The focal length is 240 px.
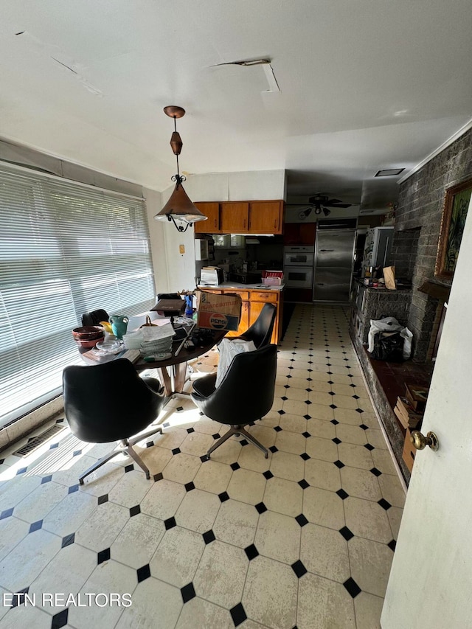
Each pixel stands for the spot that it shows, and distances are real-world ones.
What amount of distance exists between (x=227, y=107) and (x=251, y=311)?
8.53 feet

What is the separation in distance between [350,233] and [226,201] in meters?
3.69

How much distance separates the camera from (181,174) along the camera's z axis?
3883 mm

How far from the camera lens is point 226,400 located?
1623mm

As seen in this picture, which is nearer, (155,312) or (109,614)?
(109,614)

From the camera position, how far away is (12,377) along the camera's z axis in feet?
7.02

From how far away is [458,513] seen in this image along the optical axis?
2.11 ft

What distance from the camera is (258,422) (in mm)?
2307

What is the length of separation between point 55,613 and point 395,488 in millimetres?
2042

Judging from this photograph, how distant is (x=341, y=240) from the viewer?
6078 mm

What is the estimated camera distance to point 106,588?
120 centimetres

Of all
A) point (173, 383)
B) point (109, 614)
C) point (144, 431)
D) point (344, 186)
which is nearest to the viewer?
point (109, 614)

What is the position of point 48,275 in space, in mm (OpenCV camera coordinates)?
(-1890, -394, 2418)

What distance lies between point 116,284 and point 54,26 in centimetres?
253

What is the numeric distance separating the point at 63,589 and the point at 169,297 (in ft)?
8.16

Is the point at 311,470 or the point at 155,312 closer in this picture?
the point at 311,470

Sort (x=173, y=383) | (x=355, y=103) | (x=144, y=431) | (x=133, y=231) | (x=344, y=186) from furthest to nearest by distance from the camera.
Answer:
(x=344, y=186)
(x=133, y=231)
(x=173, y=383)
(x=144, y=431)
(x=355, y=103)

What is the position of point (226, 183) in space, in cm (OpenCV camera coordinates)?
(-15, -207, 380)

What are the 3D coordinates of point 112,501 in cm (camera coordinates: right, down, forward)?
(-83, 126, 161)

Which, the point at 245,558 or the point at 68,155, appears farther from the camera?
the point at 68,155

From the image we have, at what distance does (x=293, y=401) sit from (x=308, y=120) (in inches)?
105

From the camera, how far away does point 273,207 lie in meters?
3.68

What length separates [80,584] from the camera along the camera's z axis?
3.99ft
